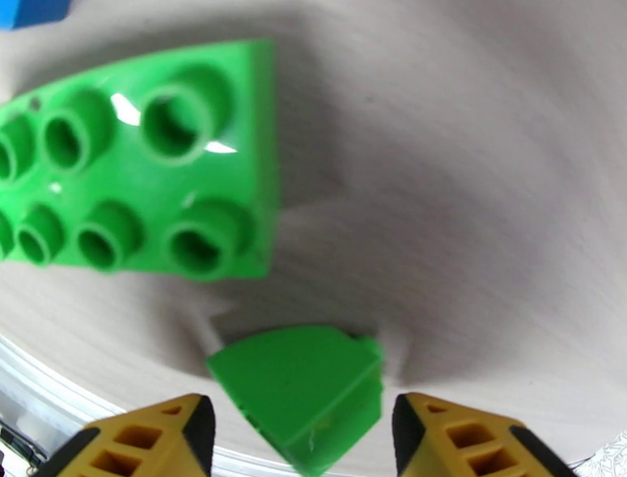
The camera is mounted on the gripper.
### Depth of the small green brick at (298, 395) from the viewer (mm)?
63

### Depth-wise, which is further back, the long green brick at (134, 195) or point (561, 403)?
point (561, 403)

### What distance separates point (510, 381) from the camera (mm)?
99

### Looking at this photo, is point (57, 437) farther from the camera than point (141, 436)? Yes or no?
yes

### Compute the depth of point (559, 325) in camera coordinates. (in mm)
81

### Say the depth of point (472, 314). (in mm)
78

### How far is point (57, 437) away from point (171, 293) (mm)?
284

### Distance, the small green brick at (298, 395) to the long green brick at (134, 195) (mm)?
48

